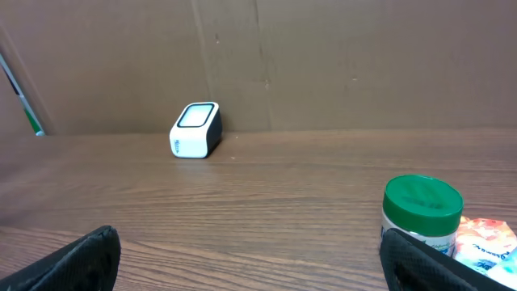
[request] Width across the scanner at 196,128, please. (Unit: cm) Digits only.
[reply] 11.6
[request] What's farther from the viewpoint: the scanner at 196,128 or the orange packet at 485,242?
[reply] scanner
